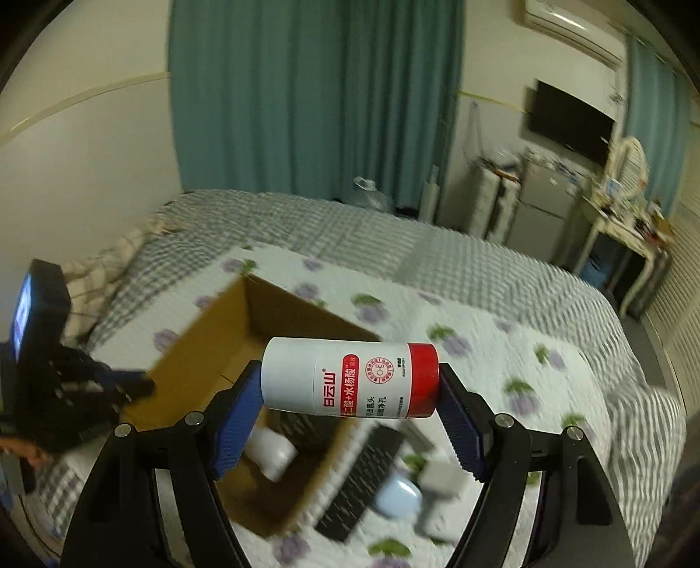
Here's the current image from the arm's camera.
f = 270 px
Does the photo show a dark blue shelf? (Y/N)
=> N
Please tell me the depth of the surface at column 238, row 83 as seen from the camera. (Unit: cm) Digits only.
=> 90.7
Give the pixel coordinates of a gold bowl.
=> not found
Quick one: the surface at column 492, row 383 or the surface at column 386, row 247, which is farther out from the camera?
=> surface at column 386, row 247
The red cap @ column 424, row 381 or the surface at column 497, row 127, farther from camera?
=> surface at column 497, row 127
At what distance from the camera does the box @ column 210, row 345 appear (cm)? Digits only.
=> 29.1
